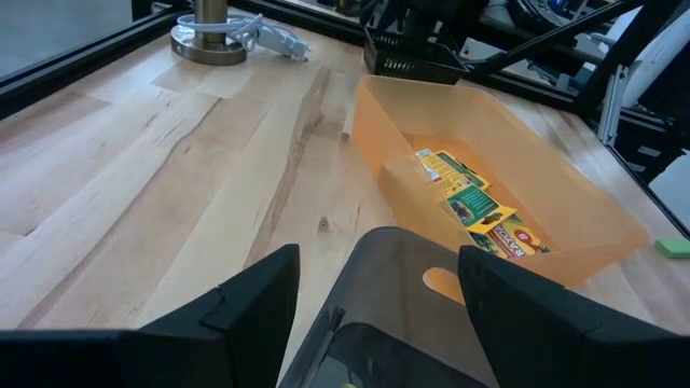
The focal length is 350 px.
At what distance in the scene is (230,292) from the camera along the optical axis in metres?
0.073

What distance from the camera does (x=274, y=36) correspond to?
0.497 meters

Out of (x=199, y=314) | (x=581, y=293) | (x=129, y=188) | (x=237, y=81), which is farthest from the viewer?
(x=237, y=81)

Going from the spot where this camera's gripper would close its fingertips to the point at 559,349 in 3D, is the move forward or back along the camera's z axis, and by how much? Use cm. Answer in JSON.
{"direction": "back", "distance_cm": 4.7}

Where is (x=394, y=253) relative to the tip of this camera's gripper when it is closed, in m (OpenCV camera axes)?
(0.015, 0.012, 0.082)

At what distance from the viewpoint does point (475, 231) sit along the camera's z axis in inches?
11.86

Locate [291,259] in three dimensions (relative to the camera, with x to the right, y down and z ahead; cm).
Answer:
(-1.5, 1.7, 9.5)

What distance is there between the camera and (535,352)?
7.0 cm

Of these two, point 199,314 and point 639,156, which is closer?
point 199,314

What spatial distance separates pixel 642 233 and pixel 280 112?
36.5 centimetres

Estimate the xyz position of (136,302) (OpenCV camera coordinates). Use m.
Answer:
(-0.126, 0.062, 0.205)

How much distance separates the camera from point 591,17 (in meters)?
0.587

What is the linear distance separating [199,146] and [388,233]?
22.3 centimetres

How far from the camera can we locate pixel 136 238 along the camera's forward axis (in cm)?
23.6

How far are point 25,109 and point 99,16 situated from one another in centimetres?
275.5

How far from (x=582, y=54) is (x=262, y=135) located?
34.61 inches

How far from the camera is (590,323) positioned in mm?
60

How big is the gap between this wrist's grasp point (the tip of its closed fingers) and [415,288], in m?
0.106

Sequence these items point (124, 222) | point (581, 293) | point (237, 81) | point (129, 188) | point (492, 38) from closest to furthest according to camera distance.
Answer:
point (124, 222) < point (129, 188) < point (581, 293) < point (237, 81) < point (492, 38)

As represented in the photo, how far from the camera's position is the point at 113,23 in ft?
7.695

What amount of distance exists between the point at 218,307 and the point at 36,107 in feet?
1.184

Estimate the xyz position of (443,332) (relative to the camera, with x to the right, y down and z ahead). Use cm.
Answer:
(6.1, 8.6, 22.1)

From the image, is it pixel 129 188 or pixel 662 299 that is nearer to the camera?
pixel 129 188

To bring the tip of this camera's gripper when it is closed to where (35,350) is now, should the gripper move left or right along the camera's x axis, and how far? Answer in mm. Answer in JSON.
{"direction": "left", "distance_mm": 42}

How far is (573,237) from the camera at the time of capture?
1.099ft

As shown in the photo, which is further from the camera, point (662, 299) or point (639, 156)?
point (639, 156)

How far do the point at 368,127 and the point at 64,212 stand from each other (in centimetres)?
26.4
